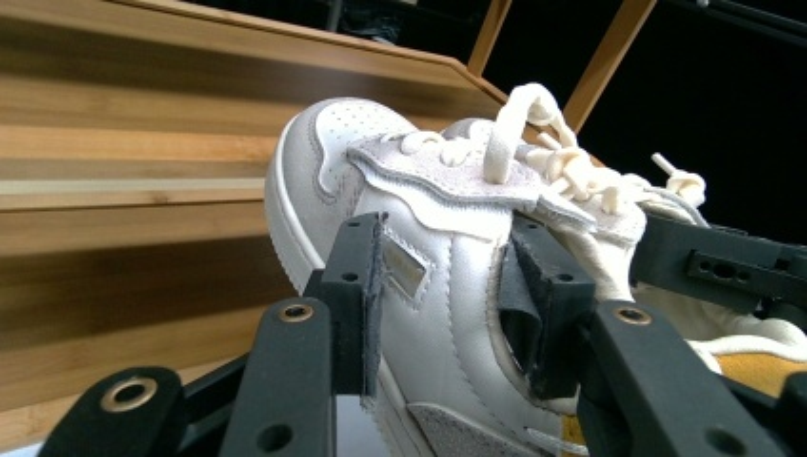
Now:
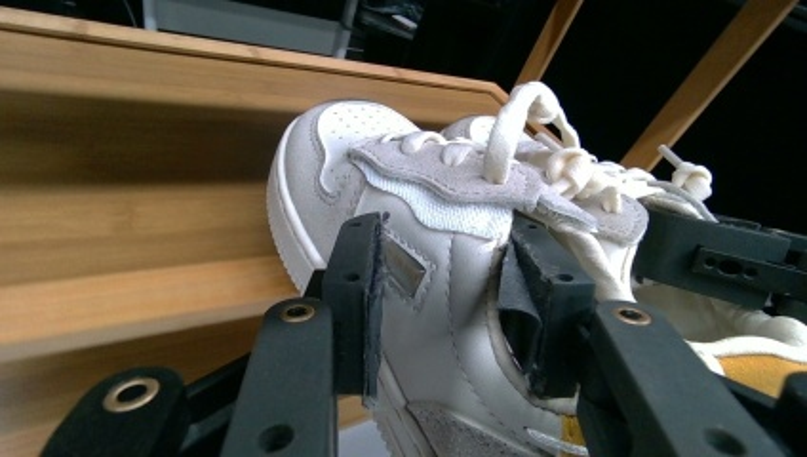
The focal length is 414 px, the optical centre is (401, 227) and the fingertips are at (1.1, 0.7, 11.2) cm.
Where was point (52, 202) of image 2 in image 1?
[32, 87]
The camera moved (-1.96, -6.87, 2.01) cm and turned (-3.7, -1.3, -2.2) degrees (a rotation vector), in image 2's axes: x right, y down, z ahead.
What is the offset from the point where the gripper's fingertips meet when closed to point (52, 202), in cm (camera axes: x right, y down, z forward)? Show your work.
Match in image 1: (32, 87)
Lens distortion: small
Corrected for the turn = (32, 87) rotated by (3.7, 1.3, 2.2) degrees = (46, 45)
Disparity in y = 45 − 202 = -157 px
Pixels from centre = 45 − 227 = -182 px
Depth = (focal length × move down − pixels from centre × move ahead) ÷ disparity = (414 × (-6.87) − (-182) × 2.01) ÷ (-157) = (-2844.18 − (-365.82)) ÷ (-157) = -2478.36 ÷ (-157) = 15.8 cm
Right of the camera ≈ -13.5 cm
Down from the camera ≈ -1.0 cm
From the fingertips = (right, down, depth) − fingertips = (-13.5, -1.0, 15.8) − (1.1, 0.7, 11.2) = (-14.6, -1.7, 4.6) cm
Between the fingers? no
